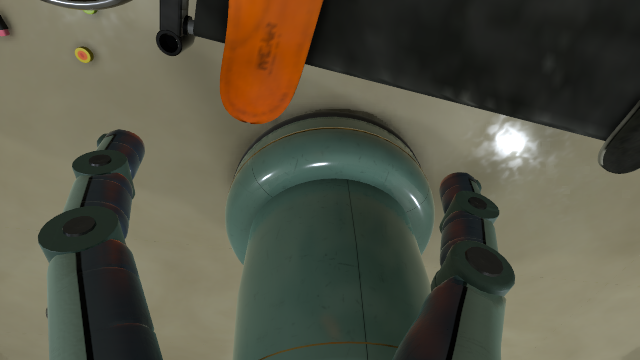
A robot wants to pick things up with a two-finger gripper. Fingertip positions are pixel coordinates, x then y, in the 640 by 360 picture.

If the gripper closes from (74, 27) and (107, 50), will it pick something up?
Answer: No

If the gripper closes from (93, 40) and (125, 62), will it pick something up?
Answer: No

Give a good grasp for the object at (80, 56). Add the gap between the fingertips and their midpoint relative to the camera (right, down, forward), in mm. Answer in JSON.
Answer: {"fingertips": [[73, 40], [94, 67]], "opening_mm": 54, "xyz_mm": [-463, -246, 599]}

